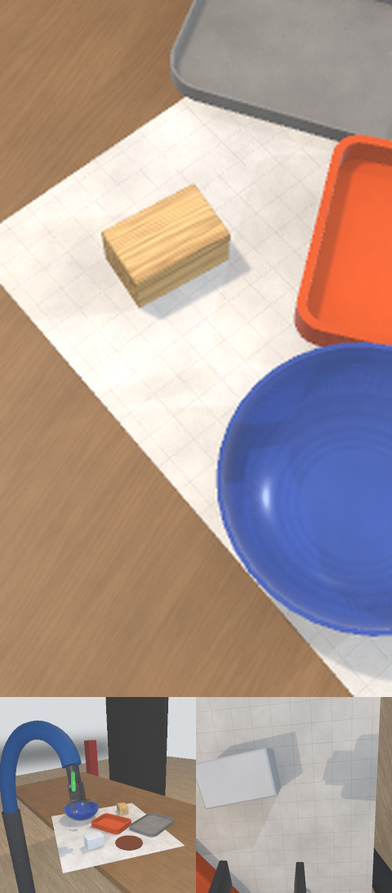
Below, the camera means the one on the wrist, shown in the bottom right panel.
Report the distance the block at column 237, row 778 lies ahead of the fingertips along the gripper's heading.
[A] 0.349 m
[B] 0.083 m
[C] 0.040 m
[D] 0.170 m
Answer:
B
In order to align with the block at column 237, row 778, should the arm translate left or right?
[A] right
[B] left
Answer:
B
